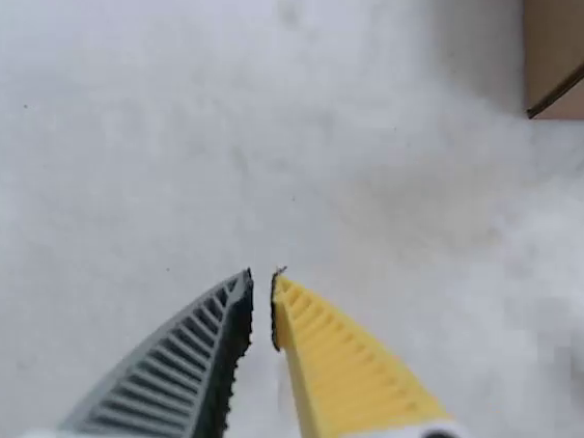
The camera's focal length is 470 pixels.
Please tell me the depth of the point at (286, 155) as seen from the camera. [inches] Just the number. 7.2
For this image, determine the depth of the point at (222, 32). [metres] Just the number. 0.195
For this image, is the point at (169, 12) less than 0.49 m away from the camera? yes
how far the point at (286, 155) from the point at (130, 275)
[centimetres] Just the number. 7.6
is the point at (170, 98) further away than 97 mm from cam yes
